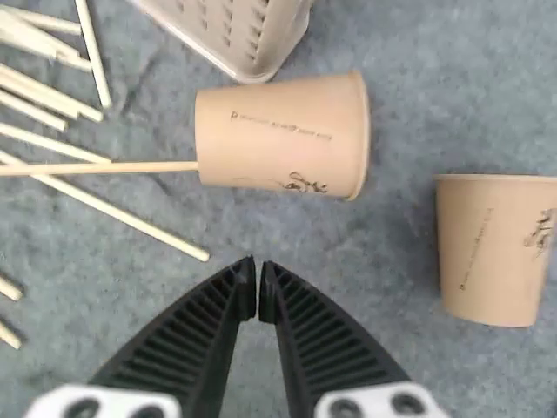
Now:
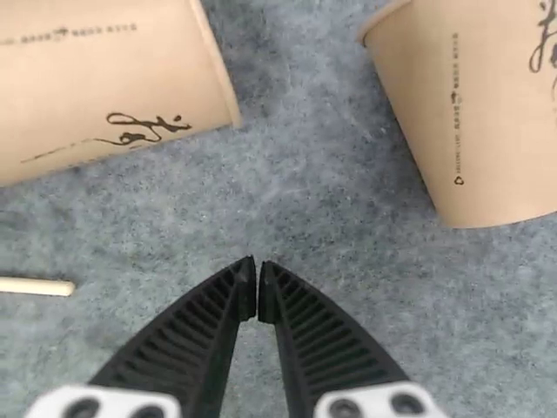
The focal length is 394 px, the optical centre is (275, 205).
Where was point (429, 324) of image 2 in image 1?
[408, 366]
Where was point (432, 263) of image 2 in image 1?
[424, 328]
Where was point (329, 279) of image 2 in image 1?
[358, 313]
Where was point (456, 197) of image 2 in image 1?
[456, 295]
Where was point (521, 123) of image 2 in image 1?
[509, 270]
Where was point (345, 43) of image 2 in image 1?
[424, 171]
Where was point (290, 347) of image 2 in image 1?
on the gripper
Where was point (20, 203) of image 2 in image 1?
[196, 195]
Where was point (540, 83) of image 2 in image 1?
[526, 253]
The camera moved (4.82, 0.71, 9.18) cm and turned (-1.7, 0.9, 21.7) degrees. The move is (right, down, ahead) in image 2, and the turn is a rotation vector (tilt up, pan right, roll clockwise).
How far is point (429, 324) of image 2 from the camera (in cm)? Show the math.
In image 1: (408, 366)
Lens distortion: small
Without the rotation = (408, 366) rotated by (1.7, -0.9, -21.7) degrees = (447, 294)
Shift in y = 294 - 324 = -30 px
Pixels from centre = 294 - 205 = 89 px
Depth = (focal length * move down - pixels from centre * move ahead) / shift = (394 * 0.71 - 89 * 9.18) / (-30) = (279.74 - 817.02) / (-30) = -537.28 / (-30) = 17.9 cm
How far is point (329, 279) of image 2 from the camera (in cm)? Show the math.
In image 1: (358, 313)
Lens distortion: small
Without the rotation = (358, 313) rotated by (1.7, -0.9, -21.7) degrees = (383, 264)
Shift in x = 383 - 329 = 54 px
Pixels from centre = 383 - 275 = 108 px
Depth = (focal length * move right - pixels from centre * move ahead) / shift = (394 * 4.82 - 108 * 9.18) / 54 = (1899.08 - 991.44) / 54 = 907.64 / 54 = 16.8 cm
